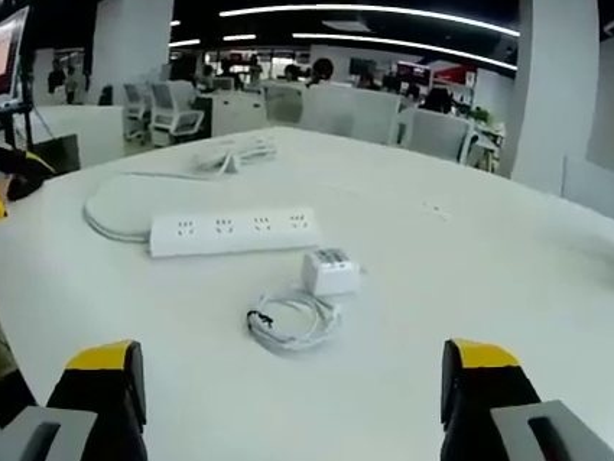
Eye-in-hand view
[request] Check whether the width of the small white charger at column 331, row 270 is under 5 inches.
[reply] Yes.
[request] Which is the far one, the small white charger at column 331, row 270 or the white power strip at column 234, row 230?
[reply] white power strip
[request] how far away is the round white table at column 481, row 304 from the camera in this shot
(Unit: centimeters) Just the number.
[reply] 28.3
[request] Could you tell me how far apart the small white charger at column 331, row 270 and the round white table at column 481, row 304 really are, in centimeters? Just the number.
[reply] 18.1
